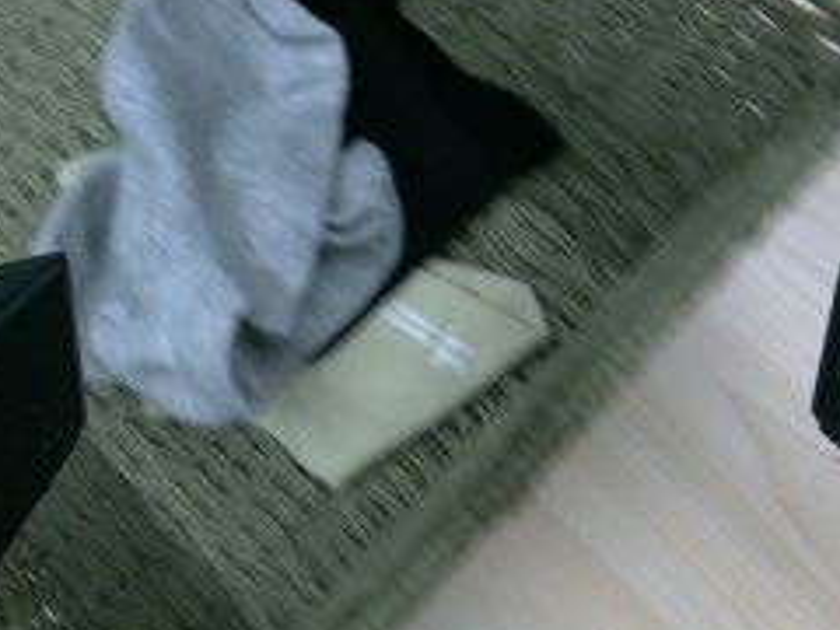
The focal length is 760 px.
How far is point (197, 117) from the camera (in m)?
0.21
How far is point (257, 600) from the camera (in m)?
0.25
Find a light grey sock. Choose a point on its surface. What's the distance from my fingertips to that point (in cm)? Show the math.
Where the fingertips would meet: pixel (440, 274), depth ≈ 11.2 cm
Light grey sock: pixel (225, 222), depth ≈ 20.6 cm
Ahead = object depth - fingertip depth = 20.6 - 11.2 = 9.4 cm
Right of the fingertips ≈ -5.1 cm
Down from the fingertips ≈ -0.9 cm
Distance = √(ahead² + right² + down²) = √(9.4² + (-5.1)² + (-0.9)²) = 10.7 cm
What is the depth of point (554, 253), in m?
0.26
